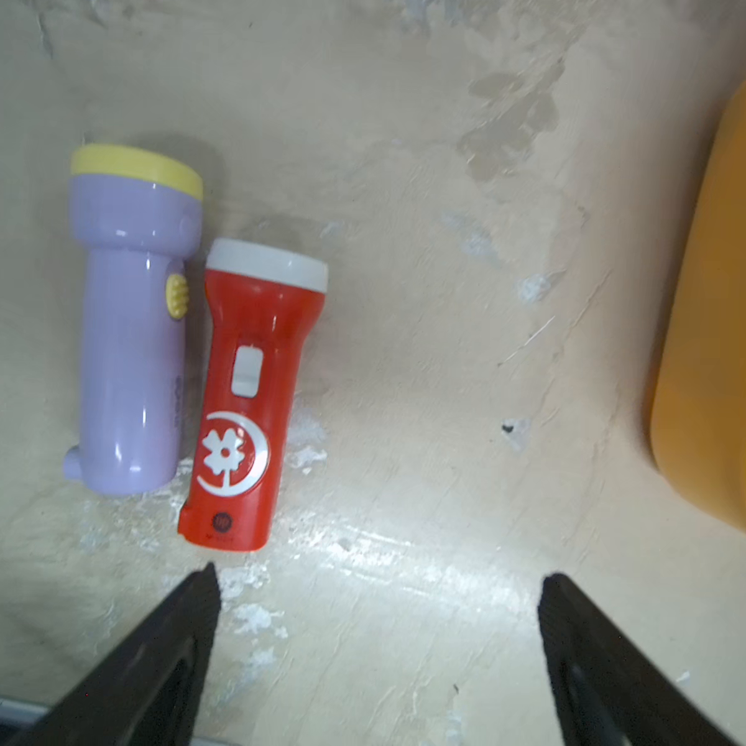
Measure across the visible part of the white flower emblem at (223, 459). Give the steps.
Real size ~ 1.9 cm
Opposite edges: (222, 437), (226, 487)
Size in the image = sqrt((226 - 222)**2 + (487 - 437)**2) = 50 px
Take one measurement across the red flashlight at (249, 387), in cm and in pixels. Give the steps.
Real size ~ 11.2 cm
Opposite edges: (227, 550), (270, 247)
Size in the image = sqrt((270 - 227)**2 + (550 - 247)**2) = 306 px
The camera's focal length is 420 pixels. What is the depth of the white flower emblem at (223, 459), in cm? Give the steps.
Distance = focal length * real size / size in the image = 420 * 1.9 / 50 = 16.0 cm
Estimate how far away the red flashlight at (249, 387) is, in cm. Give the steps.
Distance = focal length * real size / size in the image = 420 * 11.2 / 306 = 15.4 cm
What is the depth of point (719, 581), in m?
0.235
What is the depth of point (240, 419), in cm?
16.0
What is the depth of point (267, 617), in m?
0.198
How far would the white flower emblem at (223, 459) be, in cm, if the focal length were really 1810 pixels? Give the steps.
Distance = focal length * real size / size in the image = 1810 * 1.9 / 50 = 68.8 cm
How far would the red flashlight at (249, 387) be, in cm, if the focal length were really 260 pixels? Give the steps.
Distance = focal length * real size / size in the image = 260 * 11.2 / 306 = 9.5 cm
